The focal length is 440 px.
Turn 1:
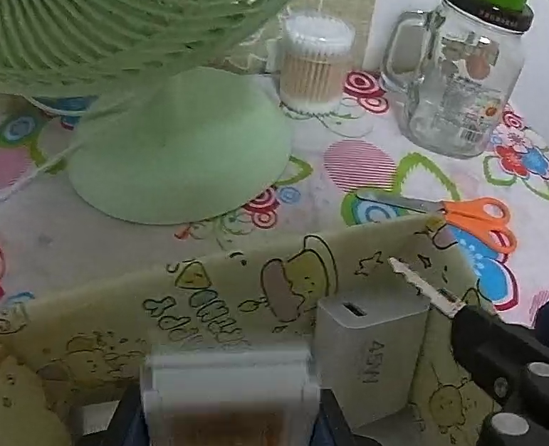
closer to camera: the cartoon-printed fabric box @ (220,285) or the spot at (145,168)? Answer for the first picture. cartoon-printed fabric box @ (220,285)
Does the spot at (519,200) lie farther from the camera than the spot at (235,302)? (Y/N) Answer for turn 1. Y.
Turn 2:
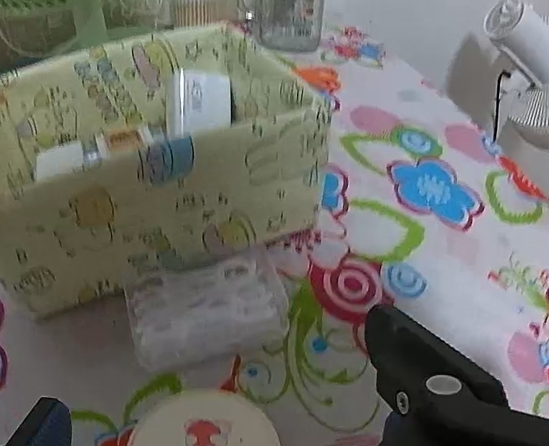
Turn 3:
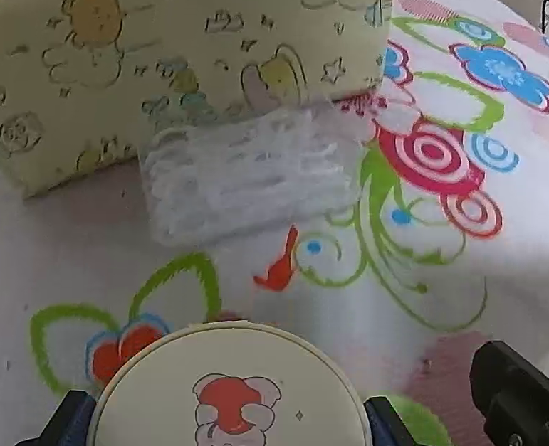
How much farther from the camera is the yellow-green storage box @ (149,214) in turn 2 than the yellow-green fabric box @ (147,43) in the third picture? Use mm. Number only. 61
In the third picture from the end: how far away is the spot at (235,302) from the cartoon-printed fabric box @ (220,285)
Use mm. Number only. 13
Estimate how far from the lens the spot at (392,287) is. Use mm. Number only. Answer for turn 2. 272
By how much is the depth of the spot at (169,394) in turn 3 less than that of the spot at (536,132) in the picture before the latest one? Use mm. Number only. 557
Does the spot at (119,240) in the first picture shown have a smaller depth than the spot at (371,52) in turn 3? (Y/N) N.
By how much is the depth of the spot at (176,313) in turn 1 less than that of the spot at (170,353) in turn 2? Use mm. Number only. 59
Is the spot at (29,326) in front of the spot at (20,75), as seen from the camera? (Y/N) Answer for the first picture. Y.
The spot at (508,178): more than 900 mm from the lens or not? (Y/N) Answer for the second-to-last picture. N.
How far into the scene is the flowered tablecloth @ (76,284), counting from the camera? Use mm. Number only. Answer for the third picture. 157
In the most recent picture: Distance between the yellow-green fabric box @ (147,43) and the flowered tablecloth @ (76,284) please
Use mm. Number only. 98
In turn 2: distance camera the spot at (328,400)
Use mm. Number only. 218
